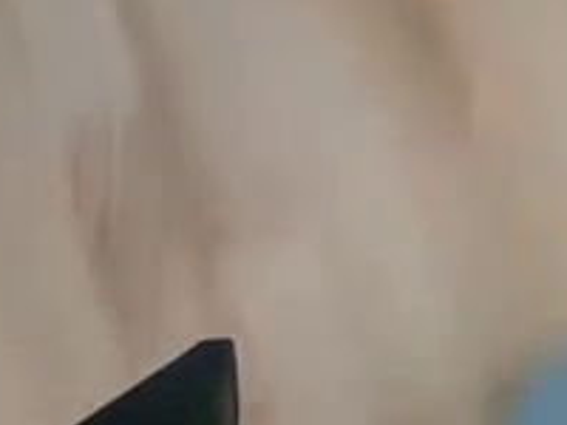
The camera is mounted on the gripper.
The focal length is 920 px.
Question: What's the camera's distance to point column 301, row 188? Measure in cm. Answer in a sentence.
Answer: In camera coordinates, point column 301, row 188 has a depth of 41 cm.

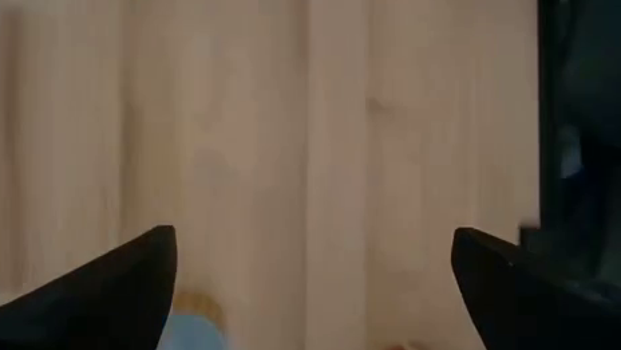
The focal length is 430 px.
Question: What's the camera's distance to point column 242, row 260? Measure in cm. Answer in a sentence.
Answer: In camera coordinates, point column 242, row 260 has a depth of 33 cm.

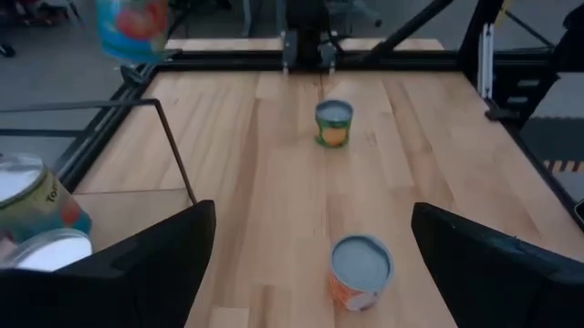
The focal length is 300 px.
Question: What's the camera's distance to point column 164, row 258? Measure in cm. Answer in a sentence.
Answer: In camera coordinates, point column 164, row 258 has a depth of 7 cm.

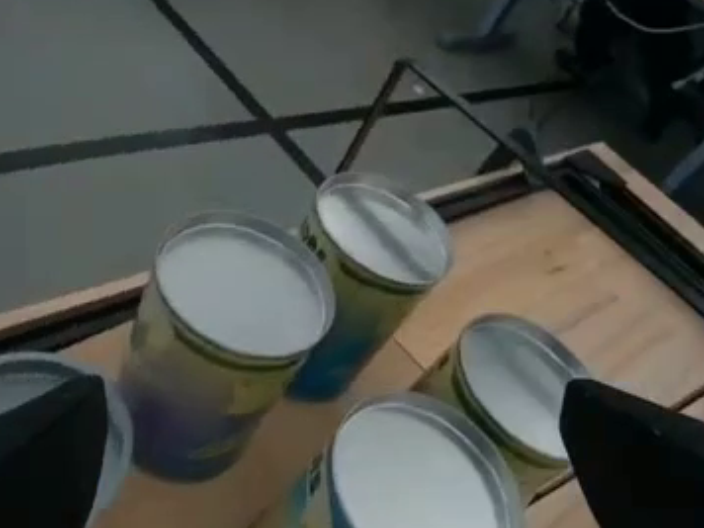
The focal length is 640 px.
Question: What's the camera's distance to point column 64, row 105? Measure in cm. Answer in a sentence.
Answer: In camera coordinates, point column 64, row 105 has a depth of 181 cm.

